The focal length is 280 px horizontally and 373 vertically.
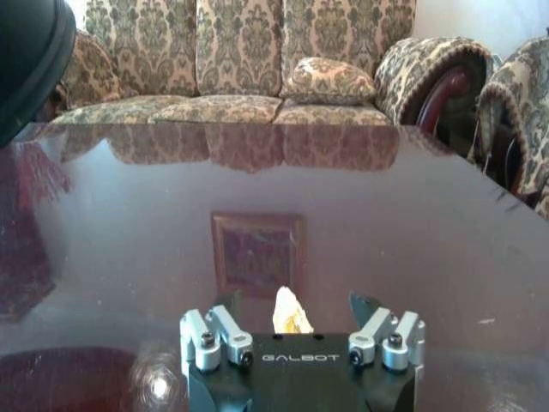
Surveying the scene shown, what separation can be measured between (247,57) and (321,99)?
0.626 meters

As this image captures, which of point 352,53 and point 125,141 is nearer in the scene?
point 125,141

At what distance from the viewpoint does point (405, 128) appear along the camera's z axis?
0.761 metres

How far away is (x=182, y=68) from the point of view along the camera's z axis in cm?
173.9

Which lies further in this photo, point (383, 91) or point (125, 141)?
point (383, 91)

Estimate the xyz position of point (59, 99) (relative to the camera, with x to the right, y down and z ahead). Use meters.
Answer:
(-1.080, -0.412, 1.366)

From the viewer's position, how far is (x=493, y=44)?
1.831 metres

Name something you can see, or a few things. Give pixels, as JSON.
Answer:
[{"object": "scrap", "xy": [288, 313]}]

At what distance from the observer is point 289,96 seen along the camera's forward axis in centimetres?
133.9

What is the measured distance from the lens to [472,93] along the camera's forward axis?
1.085 meters

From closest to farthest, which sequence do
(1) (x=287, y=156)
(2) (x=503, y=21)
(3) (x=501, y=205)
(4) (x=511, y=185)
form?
(3) (x=501, y=205) < (1) (x=287, y=156) < (4) (x=511, y=185) < (2) (x=503, y=21)

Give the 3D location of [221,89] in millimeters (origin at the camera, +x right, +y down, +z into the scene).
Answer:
(-343, -564, 1722)

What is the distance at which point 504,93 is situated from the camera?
876 millimetres

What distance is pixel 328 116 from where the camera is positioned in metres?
1.181

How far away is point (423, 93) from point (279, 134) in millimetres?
716

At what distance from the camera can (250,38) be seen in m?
1.664

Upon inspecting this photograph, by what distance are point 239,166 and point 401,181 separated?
0.286 m

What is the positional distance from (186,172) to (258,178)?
0.135 m
